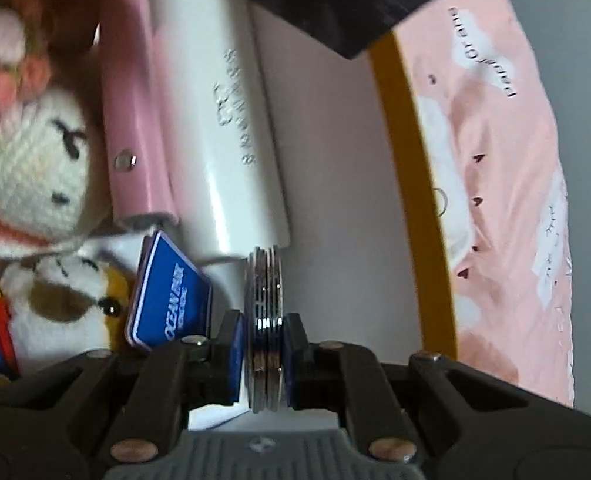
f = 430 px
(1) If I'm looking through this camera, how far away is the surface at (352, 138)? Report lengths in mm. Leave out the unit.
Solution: 197
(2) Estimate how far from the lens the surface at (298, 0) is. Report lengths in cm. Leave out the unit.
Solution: 10.6
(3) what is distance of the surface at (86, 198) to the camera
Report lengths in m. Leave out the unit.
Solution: 0.143
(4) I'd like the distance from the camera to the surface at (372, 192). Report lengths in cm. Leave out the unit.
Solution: 19.4
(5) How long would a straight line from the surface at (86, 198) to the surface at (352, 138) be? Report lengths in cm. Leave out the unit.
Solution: 11.8
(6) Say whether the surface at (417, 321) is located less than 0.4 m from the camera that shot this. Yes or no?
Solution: yes
